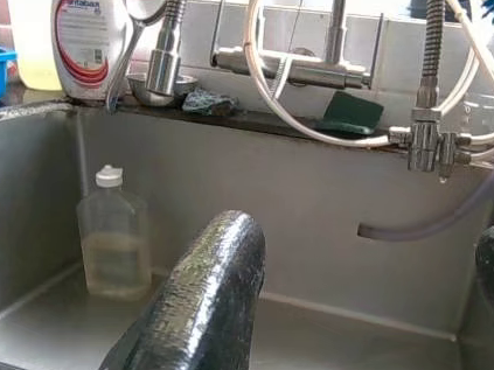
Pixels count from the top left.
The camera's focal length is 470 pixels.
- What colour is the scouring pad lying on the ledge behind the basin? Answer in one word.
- Green
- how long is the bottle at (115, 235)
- 0.173 m.
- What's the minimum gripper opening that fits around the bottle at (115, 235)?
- 0.082 m.
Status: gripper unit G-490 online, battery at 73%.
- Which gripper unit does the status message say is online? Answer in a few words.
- G-490
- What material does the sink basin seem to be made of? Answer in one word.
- Metal
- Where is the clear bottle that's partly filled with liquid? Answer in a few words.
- In the sink
